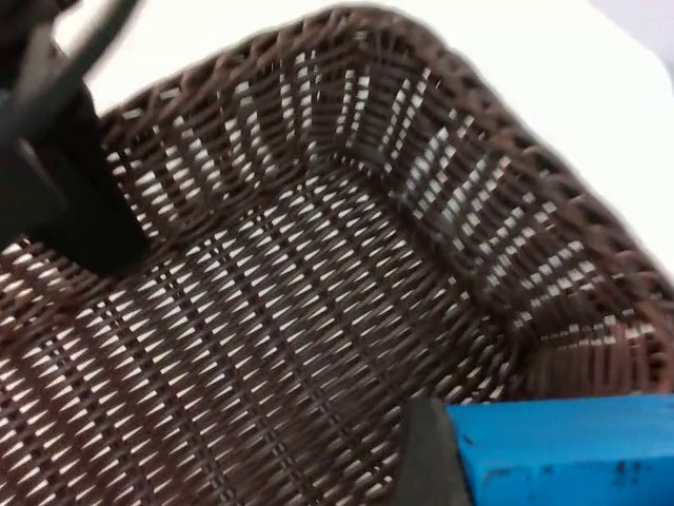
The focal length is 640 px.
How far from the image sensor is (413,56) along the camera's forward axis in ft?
0.87

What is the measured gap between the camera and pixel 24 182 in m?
0.16

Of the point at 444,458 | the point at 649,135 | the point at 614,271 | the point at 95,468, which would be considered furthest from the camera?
the point at 649,135

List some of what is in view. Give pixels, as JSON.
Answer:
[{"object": "large blue block", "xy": [558, 448]}]

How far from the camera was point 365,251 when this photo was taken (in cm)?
32.3

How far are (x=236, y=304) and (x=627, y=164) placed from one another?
307mm

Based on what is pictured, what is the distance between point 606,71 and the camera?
49.6 cm

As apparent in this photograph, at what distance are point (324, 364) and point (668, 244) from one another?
0.873 ft

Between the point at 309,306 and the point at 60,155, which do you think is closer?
the point at 60,155

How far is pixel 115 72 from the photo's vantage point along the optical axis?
0.47m

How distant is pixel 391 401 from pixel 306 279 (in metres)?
0.07

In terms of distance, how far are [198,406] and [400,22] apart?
0.19 meters

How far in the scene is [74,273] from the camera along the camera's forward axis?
0.896ft

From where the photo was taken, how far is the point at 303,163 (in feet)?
1.03

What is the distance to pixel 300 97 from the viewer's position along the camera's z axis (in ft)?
0.91

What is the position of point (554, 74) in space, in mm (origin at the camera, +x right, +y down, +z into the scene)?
(166, -150, 491)

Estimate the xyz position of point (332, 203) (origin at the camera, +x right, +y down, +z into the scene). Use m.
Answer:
(-0.002, -0.035, 0.333)

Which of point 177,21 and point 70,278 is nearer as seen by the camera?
point 70,278
